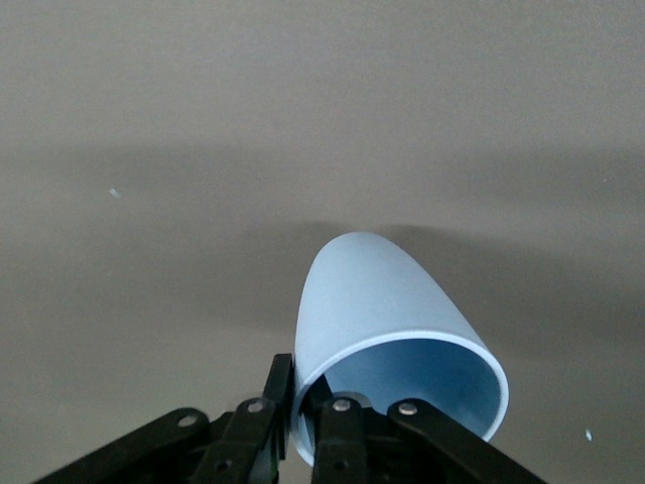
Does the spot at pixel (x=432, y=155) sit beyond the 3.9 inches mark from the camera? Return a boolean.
True
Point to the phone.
Phone not found.
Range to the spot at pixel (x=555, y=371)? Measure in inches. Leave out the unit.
11.0
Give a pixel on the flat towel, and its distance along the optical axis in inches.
Not in frame.
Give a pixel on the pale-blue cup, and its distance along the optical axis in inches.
(x=373, y=301), 5.7 inches
